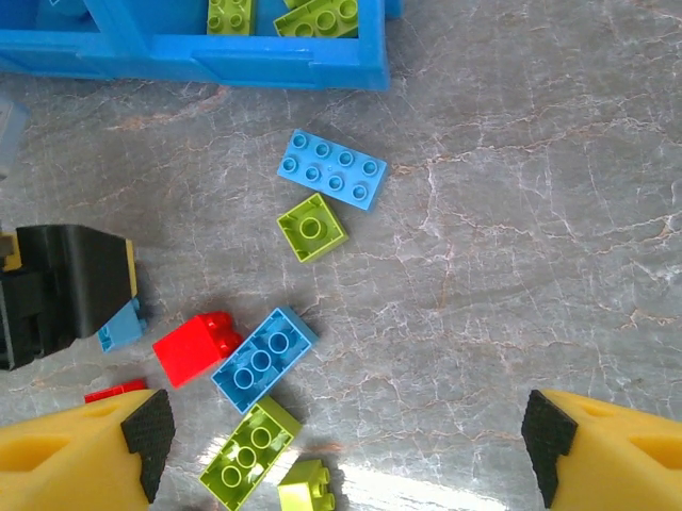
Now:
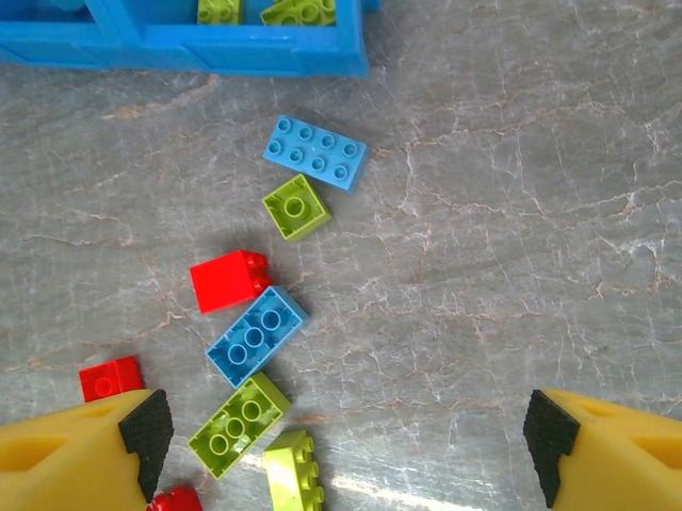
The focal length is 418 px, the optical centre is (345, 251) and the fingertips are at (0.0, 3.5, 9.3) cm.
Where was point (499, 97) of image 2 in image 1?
[527, 112]
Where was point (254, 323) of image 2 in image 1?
[260, 345]
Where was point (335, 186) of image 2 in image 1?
[353, 206]
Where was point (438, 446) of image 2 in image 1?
[460, 479]
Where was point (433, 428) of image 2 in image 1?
[455, 460]
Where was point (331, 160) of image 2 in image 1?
[350, 178]
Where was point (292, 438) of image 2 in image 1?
[307, 469]
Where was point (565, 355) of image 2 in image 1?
[596, 386]
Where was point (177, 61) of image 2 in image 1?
[186, 72]
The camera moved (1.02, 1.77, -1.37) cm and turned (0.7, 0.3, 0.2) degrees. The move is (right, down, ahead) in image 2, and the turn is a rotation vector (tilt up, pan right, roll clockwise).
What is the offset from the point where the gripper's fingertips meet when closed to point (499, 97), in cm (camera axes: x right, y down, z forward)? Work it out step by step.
Same point in image 1: (527, 112)
Lens distortion: small
Corrected for the turn = (527, 112) rotated by (-0.7, -0.3, -0.2) degrees = (523, 117)
Parallax in x = 523 - 499 = 24 px
Pixels from centre = 523 - 345 = 178 px
Depth = (focal length × move right - pixels from centre × move ahead) / parallax = (418 × 1.02 - 178 × (-1.37)) / 24 = (426.36 - (-243.86)) / 24 = 670.22 / 24 = 27.9 cm
Right of the camera ≈ 10.4 cm
Down from the camera ≈ -10.4 cm
From the fingertips = (right, down, depth) - fingertips = (10.4, -10.4, 27.9) - (0.0, 3.5, 9.3) = (10.4, -13.9, 18.6) cm
Would closing now pinch that exact spot? no
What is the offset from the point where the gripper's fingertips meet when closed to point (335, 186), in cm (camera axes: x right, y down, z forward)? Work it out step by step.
Same point in image 1: (353, 206)
Lens distortion: small
Corrected for the turn = (353, 206) rotated by (-0.7, -0.3, -0.2) degrees = (351, 211)
Parallax in y = 211 - 186 = 25 px
Pixels from centre = 211 - 251 = -40 px
Depth = (focal length × move down - pixels from centre × move ahead) / parallax = (418 × 1.77 - (-40) × (-1.37)) / 25 = (739.86 - 54.8) / 25 = 685.06 / 25 = 27.4 cm
Right of the camera = (x - centre x) × depth / focal length = (335 - 345) × 27.4 / 418 = -0.7 cm
Down from the camera = (y - centre y) × depth / focal length = (186 - 251) × 27.4 / 418 = -4.3 cm
From the fingertips = (right, down, depth) - fingertips = (-0.7, -4.3, 27.4) - (0.0, 3.5, 9.3) = (-0.7, -7.8, 18.1) cm
Would closing now pinch that exact spot? no
